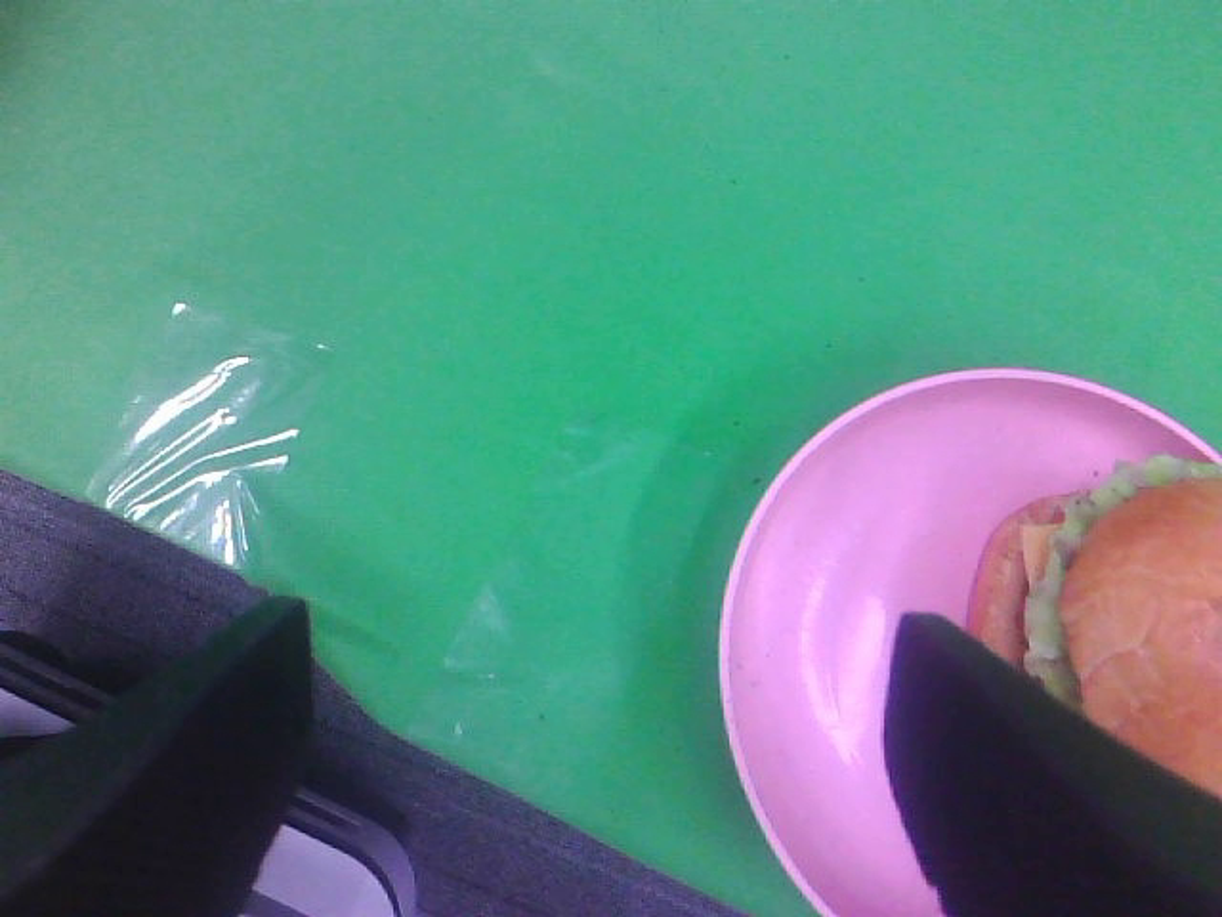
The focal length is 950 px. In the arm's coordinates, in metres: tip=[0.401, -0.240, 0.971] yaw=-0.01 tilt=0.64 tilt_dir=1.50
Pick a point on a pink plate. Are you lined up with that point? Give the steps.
Pink plate: at (871, 526)
Going straight down, the gripper lands at: (565, 684)
Error right in the picture ≈ 0.108 m
Error up in the picture ≈ 0.055 m
Picture right, in the arm's axes = (cos(yaw), sin(yaw)) = (cos(-0.01), sin(-0.01)) = (1.000, -0.010)
Picture up, in the arm's axes = (-sin(yaw), cos(yaw)) = (0.010, 1.000)
Move = error right · picture right + error up · picture up = 0.108 · (1.000, -0.010) + 0.055 · (0.010, 1.000) = (0.109, 0.054) m
Goal = tip + move = (0.401, -0.240) + (0.109, 0.054) = (0.510, -0.186) m
Length of the move = √(0.109² + 0.054²) = 0.122 m
Lined up (within 0.02 m)? 0.122 ≥ 0.02, so no
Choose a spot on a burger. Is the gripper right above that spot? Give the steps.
Burger: at (1096, 591)
Going straight down, the gripper lands at: (565, 684)
Error right in the picture ≈ 0.146 m
Error up in the picture ≈ 0.025 m
Picture right, in the arm's axes = (cos(yaw), sin(yaw)) = (cos(-0.01), sin(-0.01)) = (1.000, -0.010)
Picture up, in the arm's axes = (-sin(yaw), cos(yaw)) = (0.010, 1.000)
Move = error right · picture right + error up · picture up = 0.146 · (1.000, -0.010) + 0.025 · (0.010, 1.000) = (0.146, 0.024) m
Goal = tip + move = (0.401, -0.240) + (0.146, 0.024) = (0.547, -0.216) m
Length of the move = √(0.146² + 0.024²) = 0.148 m
Lined up (within 0.02 m)? 0.148 ≥ 0.02, so no
